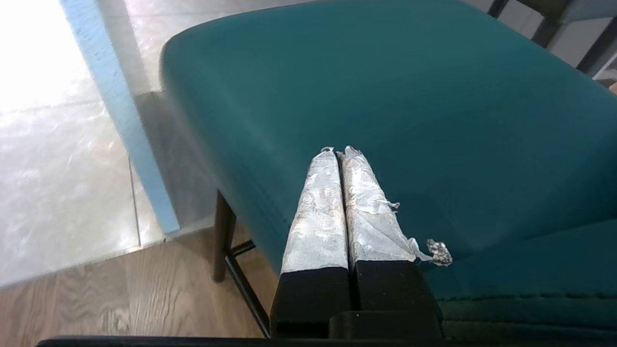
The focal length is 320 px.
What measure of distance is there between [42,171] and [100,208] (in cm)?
20.5

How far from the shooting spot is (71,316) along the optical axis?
68.5 centimetres

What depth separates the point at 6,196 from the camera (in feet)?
2.732

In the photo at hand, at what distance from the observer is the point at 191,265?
0.802 m

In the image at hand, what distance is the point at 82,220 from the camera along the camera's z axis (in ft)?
2.707

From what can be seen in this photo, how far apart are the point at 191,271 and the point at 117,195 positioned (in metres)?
0.322

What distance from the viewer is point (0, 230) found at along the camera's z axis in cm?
77.3

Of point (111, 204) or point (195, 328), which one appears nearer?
point (195, 328)

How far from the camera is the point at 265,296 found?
2.555ft

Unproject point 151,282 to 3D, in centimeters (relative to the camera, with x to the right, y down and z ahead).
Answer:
(-38.2, 26.5, 75.7)

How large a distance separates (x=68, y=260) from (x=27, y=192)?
258 millimetres

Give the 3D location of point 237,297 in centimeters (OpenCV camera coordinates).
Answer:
(-17.6, 30.5, 76.9)

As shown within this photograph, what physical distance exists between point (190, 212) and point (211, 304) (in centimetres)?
26.7

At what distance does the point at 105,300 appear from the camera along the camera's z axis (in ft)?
2.348

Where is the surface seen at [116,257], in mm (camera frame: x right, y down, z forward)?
(-481, 211, 780)

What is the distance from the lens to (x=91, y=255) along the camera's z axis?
0.773 m

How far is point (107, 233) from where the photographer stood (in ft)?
2.668

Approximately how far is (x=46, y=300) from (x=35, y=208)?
26.7cm

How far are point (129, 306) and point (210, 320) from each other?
186 millimetres
